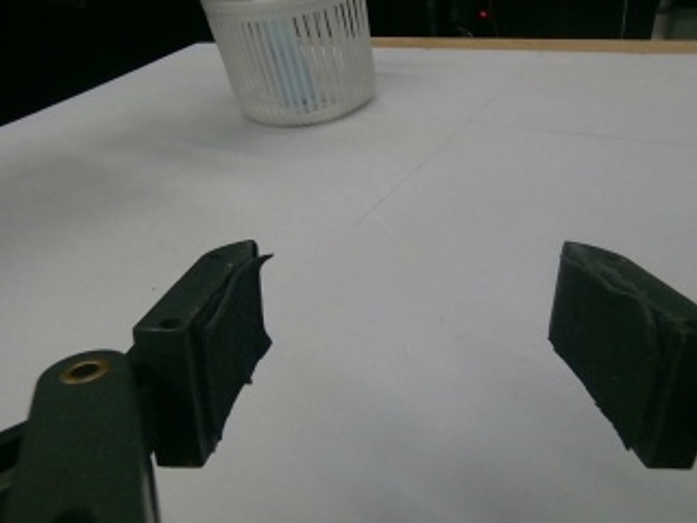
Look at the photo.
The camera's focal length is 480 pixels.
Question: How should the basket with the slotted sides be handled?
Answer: Gently, without crushing its sides.

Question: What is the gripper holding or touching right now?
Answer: The gripper isn't holding or touching anything.

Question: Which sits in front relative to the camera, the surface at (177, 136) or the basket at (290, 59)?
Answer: basket at (290, 59)

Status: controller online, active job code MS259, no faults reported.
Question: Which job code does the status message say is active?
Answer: The active job code is MS259.

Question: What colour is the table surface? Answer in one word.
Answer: White

